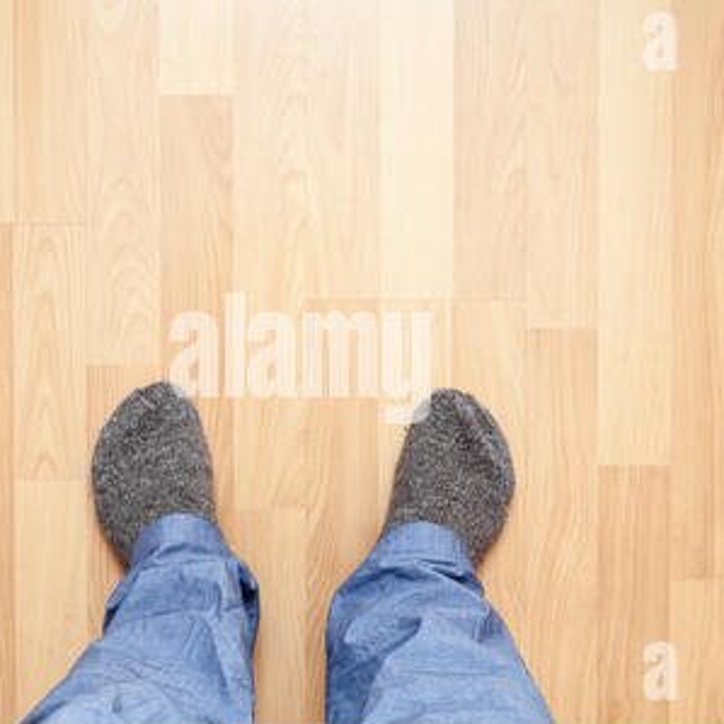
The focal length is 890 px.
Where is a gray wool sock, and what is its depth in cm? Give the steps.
Position in the image: (151, 466)
Opposite edges: (124, 562), (173, 386)
Span in pixels = √((173 − 124)² + (562 − 386)²) = 183 px
Real span ≈ 16.6 cm
Depth = focal length × real span ÷ span in pixels = 890 × 16.6 ÷ 183 = 80.7 cm
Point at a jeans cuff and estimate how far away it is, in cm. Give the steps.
Position in the image: (424, 543)
Opposite edges: (381, 538), (468, 553)
Span in pixels = √((468 − 381)² + (553 − 538)²) = 88 px
Real span ≈ 7.7 cm
Depth = focal length × real span ÷ span in pixels = 890 × 7.7 ÷ 88 = 77.9 cm
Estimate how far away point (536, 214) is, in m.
0.806
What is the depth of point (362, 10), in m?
0.797
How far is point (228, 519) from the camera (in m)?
0.819
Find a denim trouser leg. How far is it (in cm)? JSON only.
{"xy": [168, 638], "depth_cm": 70.8}
